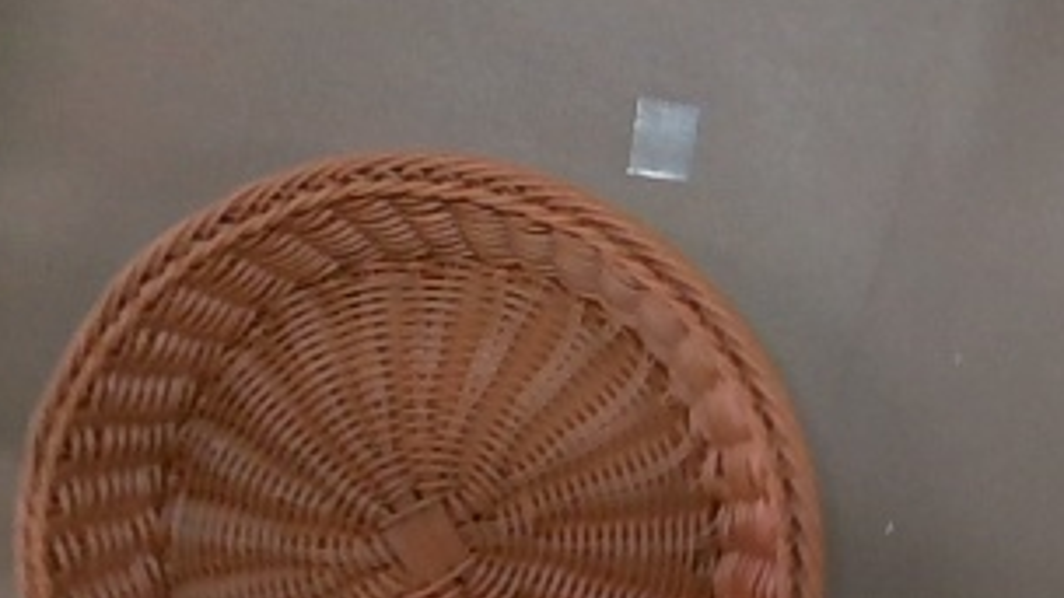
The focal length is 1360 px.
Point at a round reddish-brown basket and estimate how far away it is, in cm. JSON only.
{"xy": [421, 505], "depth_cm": 53.3}
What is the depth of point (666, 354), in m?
0.515
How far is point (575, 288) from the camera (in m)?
0.522
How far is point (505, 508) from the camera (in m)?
0.531
